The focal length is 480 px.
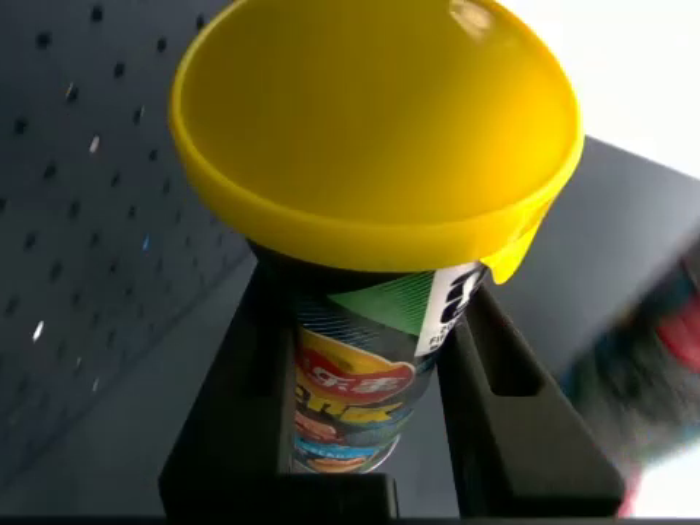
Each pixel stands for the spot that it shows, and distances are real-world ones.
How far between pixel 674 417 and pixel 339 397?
0.163m

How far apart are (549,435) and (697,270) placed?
0.405 feet

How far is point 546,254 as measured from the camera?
0.393m

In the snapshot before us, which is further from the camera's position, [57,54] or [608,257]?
[608,257]

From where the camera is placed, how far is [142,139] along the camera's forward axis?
25.5 cm

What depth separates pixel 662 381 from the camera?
0.185m

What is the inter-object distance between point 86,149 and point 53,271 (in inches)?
2.69

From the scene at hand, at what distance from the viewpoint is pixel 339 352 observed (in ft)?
0.280

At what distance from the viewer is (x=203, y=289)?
361 mm

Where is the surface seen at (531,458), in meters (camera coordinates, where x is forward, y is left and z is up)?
(0.067, -0.025, -0.027)

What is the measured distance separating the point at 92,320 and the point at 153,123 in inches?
4.87

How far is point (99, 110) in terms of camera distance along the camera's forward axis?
0.746 feet

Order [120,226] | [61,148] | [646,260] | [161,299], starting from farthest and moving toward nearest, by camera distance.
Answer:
[646,260]
[161,299]
[120,226]
[61,148]

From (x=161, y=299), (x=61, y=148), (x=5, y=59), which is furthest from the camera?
(x=161, y=299)

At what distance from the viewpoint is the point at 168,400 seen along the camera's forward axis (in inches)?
12.34

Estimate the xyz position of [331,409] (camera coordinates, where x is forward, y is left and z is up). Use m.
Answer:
(0.103, 0.004, -0.032)

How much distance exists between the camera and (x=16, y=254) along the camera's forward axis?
0.224 meters

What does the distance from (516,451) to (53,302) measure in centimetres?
26.3

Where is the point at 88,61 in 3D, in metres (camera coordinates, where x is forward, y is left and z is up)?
(0.212, 0.119, 0.091)

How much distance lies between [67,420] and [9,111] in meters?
0.201

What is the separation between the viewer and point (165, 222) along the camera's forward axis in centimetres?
29.8

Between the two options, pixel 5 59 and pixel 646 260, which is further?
pixel 646 260

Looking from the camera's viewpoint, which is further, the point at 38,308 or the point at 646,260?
the point at 646,260
